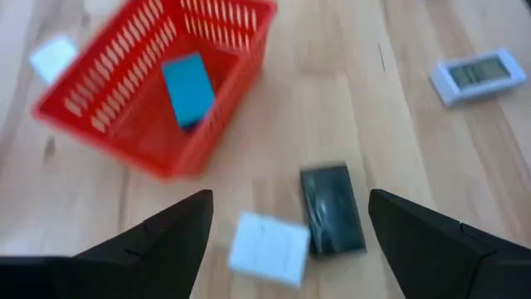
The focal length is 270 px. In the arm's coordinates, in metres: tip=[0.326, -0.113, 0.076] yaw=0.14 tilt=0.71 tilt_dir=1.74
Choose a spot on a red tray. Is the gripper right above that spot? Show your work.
Red tray: at (109, 124)
Spot straight below the gripper: (286, 219)
Gap right in the picture ≈ -0.145 m
Gap up in the picture ≈ 0.078 m
Picture right, in the arm's axes = (cos(yaw), sin(yaw)) = (cos(0.14), sin(0.14)) = (0.990, 0.140)
Picture up, in the arm's axes = (-sin(yaw), cos(yaw)) = (-0.140, 0.990)
Move = gap right * picture right + gap up * picture up = -0.145 * (0.990, 0.140) + 0.078 * (-0.140, 0.990) = (-0.154, 0.057) m
New position = tip + move = (0.326, -0.113) + (-0.154, 0.057) = (0.172, -0.056) m
Distance to move = sqrt((-0.154)^2 + 0.057^2) = 0.164 m
Lined up (within 0.02 m)? 0.164 >= 0.02, so no
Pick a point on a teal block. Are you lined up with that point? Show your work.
Teal block: at (188, 88)
Spot straight below the gripper: (286, 219)
Gap right in the picture ≈ -0.077 m
Gap up in the picture ≈ 0.105 m
Picture right, in the arm's axes = (cos(yaw), sin(yaw)) = (cos(0.14), sin(0.14)) = (0.990, 0.140)
Picture up, in the arm's axes = (-sin(yaw), cos(yaw)) = (-0.140, 0.990)
Move = gap right * picture right + gap up * picture up = -0.077 * (0.990, 0.140) + 0.105 * (-0.140, 0.990) = (-0.091, 0.093) m
New position = tip + move = (0.326, -0.113) + (-0.091, 0.093) = (0.235, -0.020) m
Distance to move = sqrt((-0.091)^2 + 0.093^2) = 0.130 m
Lined up (within 0.02 m)? 0.130 >= 0.02, so no
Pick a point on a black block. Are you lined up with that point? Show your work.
Black block: at (331, 210)
Spot straight below the gripper: (286, 219)
Gap right in the picture ≈ 0.030 m
Gap up in the picture ≈ 0.006 m
Picture right, in the arm's axes = (cos(yaw), sin(yaw)) = (cos(0.14), sin(0.14)) = (0.990, 0.140)
Picture up, in the arm's axes = (-sin(yaw), cos(yaw)) = (-0.140, 0.990)
Move = gap right * picture right + gap up * picture up = 0.030 * (0.990, 0.140) + 0.006 * (-0.140, 0.990) = (0.029, 0.010) m
New position = tip + move = (0.326, -0.113) + (0.029, 0.010) = (0.355, -0.103) m
Distance to move = sqrt(0.029^2 + 0.010^2) = 0.031 m
Lined up (within 0.02 m)? 0.031 >= 0.02, so no
